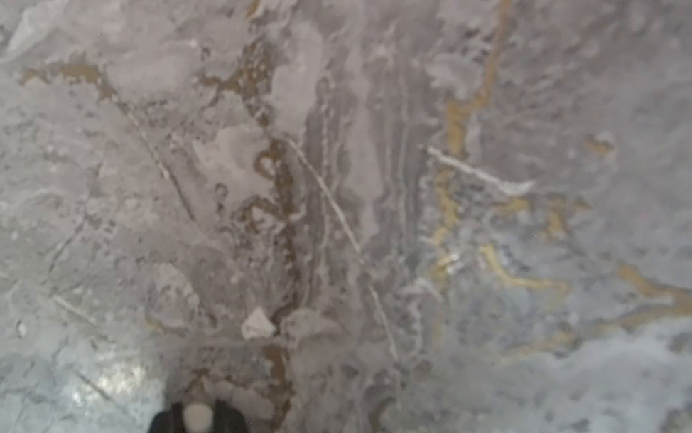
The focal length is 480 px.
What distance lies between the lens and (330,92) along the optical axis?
78 mm

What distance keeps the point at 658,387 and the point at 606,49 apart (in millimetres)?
55

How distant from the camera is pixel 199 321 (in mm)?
88

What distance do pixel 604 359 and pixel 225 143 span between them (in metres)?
0.073

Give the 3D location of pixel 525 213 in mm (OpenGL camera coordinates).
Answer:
(27, 1, -89)

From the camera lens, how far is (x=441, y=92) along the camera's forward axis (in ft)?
0.266

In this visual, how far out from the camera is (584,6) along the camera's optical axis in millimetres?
80

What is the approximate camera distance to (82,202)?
0.078 m

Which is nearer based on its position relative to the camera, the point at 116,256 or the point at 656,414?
the point at 116,256

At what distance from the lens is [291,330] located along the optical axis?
91 millimetres

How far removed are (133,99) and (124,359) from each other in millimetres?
48

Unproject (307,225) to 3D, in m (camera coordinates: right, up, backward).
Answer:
(-0.007, -0.001, -0.085)

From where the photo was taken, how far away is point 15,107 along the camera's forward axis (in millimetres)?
70

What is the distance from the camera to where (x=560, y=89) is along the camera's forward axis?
0.274 ft

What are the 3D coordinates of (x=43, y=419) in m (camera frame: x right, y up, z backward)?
(-0.063, -0.040, -0.091)

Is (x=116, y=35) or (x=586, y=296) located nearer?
(x=116, y=35)

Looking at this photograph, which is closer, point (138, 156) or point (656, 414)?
point (138, 156)

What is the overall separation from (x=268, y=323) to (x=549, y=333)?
48 millimetres

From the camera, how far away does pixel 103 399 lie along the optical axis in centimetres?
9.1

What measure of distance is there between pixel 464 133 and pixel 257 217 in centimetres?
3.6
